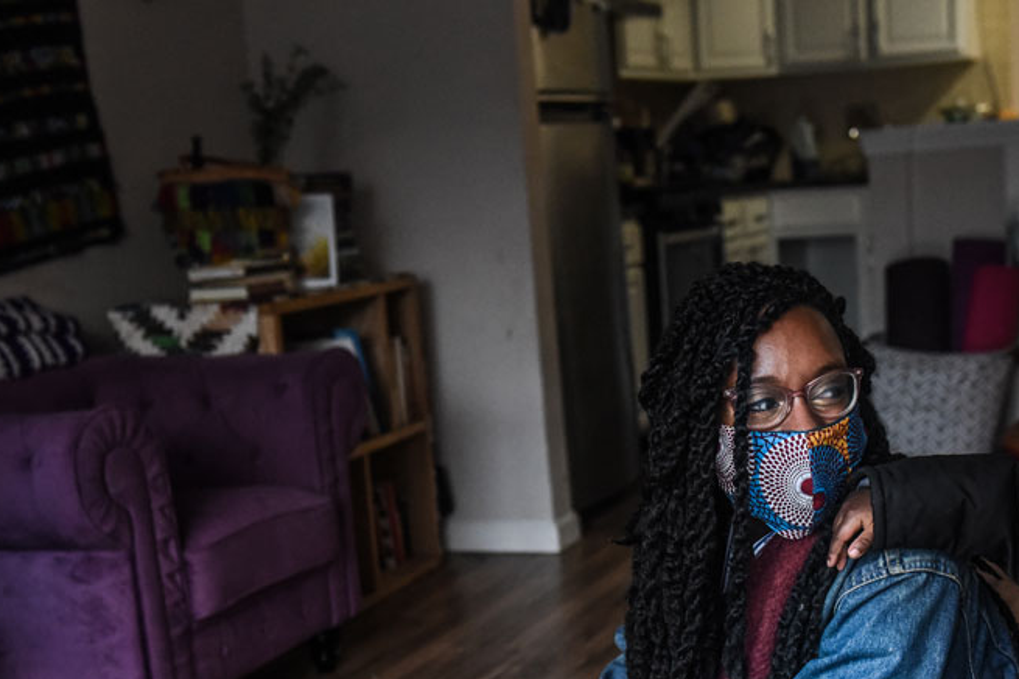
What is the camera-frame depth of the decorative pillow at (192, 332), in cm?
379.5
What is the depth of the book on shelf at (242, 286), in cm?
379.7
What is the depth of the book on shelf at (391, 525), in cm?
425.0
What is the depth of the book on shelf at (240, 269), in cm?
379.1
